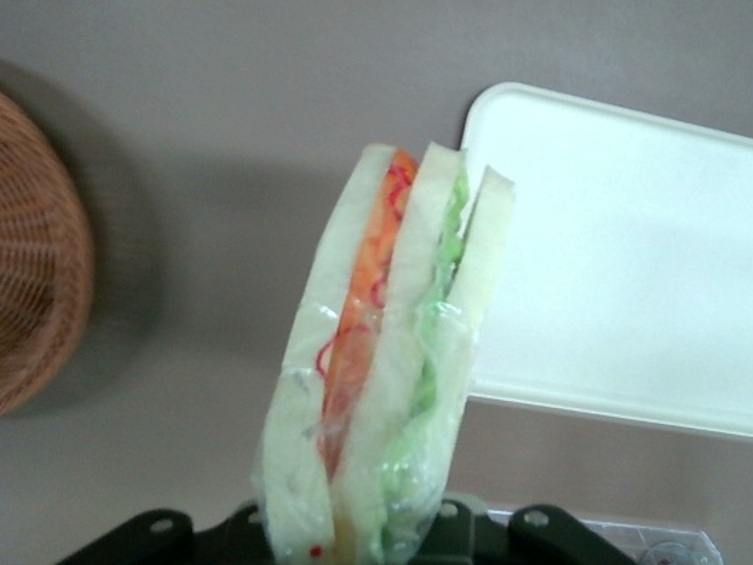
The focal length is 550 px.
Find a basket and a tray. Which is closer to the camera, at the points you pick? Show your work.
Basket: pixel (26, 280), depth ≈ 42.2 cm
Tray: pixel (670, 270), depth ≈ 47.8 cm
Compare the depths: 42.2 < 47.8
Answer: basket
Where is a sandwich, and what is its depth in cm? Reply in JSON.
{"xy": [388, 377], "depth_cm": 12.9}
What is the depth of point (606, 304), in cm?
48.1
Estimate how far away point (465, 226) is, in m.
0.17
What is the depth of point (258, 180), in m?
0.43
